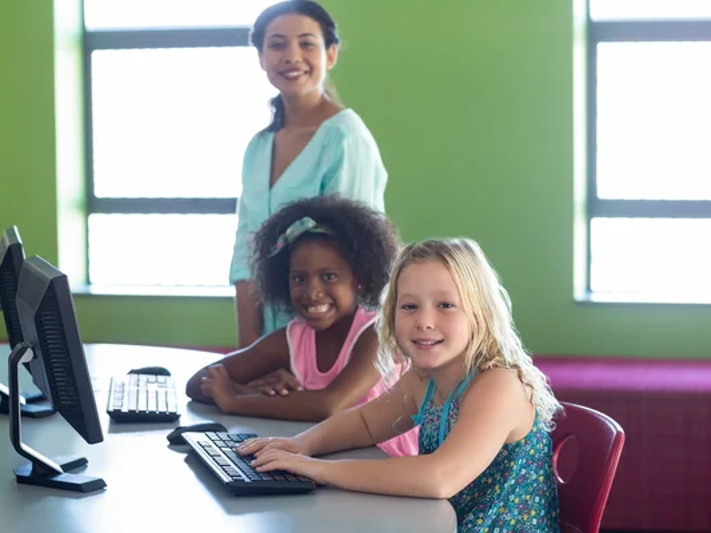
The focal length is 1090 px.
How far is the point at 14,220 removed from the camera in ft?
13.5

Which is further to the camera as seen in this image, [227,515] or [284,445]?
[284,445]

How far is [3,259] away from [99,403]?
0.34 m

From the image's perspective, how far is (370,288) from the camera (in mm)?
2272

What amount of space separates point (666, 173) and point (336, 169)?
176 centimetres

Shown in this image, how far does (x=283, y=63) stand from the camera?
2713mm

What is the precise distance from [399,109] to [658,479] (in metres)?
1.50

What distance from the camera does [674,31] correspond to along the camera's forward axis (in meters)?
3.88

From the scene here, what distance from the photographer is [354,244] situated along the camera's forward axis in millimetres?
2254

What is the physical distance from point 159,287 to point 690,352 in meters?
2.00

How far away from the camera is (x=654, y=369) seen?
11.7 ft

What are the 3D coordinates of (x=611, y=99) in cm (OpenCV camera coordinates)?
(92, -60, 394)

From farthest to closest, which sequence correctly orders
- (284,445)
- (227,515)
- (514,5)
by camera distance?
(514,5) > (284,445) > (227,515)

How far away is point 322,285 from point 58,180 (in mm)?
2134

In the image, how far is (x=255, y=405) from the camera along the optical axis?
2.04 meters

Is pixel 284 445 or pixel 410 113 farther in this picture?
pixel 410 113

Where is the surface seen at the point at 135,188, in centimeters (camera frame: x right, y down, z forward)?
(-87, -31, 430)

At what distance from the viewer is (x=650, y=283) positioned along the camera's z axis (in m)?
3.97

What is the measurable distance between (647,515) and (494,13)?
5.66ft

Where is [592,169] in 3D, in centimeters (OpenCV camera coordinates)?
(86, -35, 396)

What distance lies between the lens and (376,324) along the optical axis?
2108 mm

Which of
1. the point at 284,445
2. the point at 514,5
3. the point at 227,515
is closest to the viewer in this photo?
the point at 227,515

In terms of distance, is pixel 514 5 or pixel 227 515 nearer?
pixel 227 515
